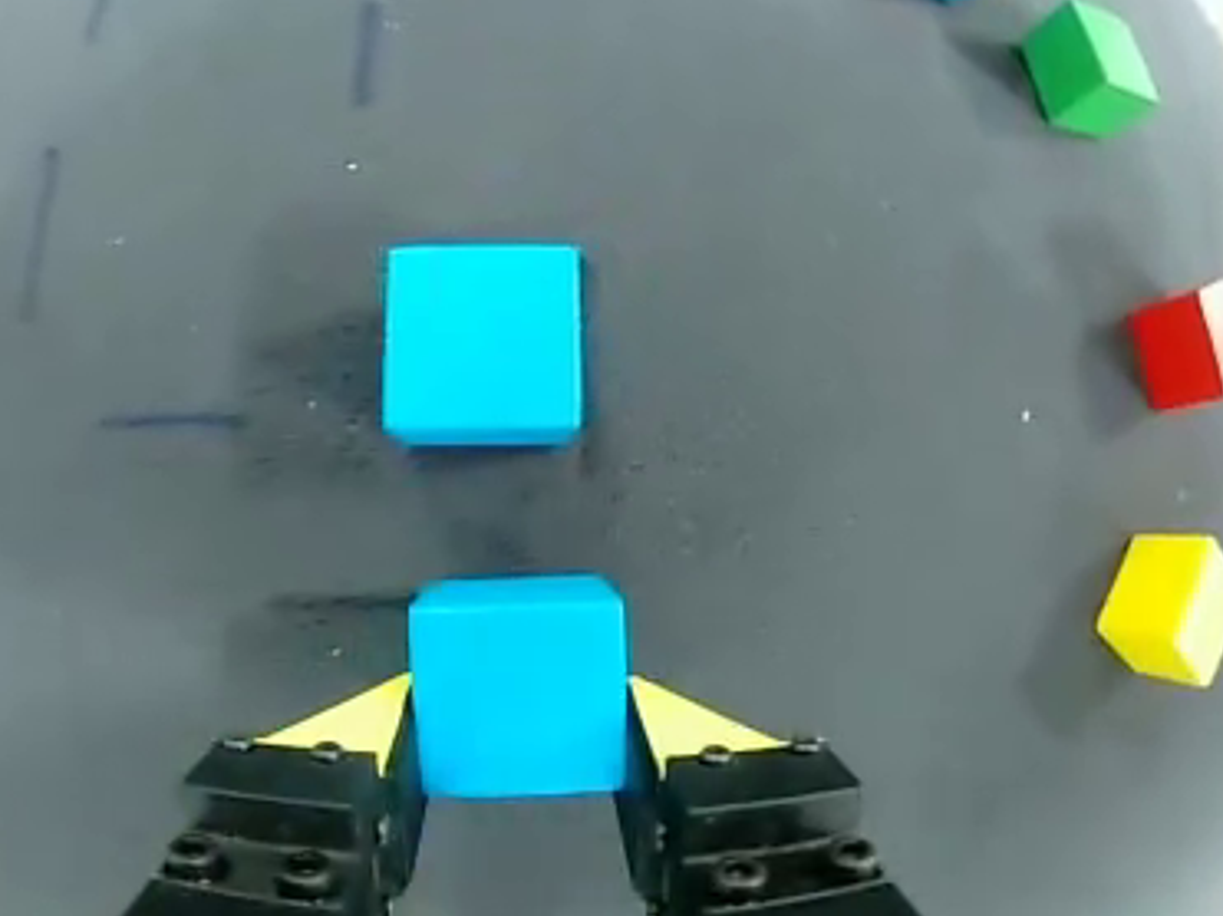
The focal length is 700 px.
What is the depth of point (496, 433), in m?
0.110
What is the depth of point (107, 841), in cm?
12.1
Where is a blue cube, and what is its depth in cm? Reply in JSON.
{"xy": [482, 317], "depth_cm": 10.8}
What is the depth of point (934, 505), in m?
0.134
